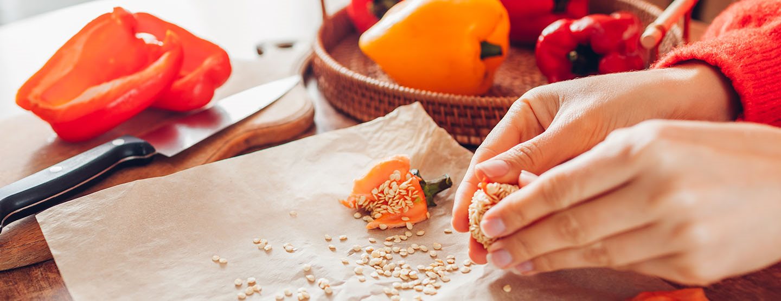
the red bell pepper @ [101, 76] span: 0.104 meters.
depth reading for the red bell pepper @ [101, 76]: 0.540 meters.
